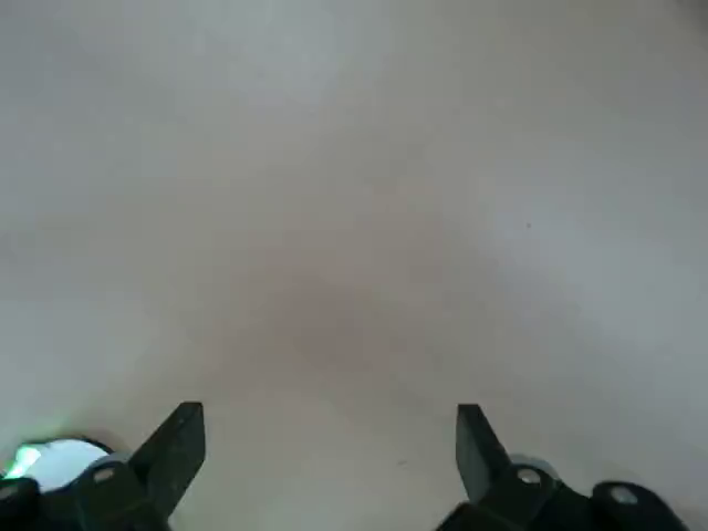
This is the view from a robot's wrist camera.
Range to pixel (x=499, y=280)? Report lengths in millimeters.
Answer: About 561 millimeters.
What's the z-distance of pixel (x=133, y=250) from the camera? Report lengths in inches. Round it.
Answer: I'd estimate 22 inches.
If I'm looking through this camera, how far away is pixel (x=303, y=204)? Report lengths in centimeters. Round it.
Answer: About 54 centimeters from the camera.
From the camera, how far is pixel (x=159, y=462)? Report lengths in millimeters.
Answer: It's roughly 110 millimeters from the lens.
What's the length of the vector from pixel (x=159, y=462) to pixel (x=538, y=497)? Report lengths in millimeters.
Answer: It comes to 91 millimeters.
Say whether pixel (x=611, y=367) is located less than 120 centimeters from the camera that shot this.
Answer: yes
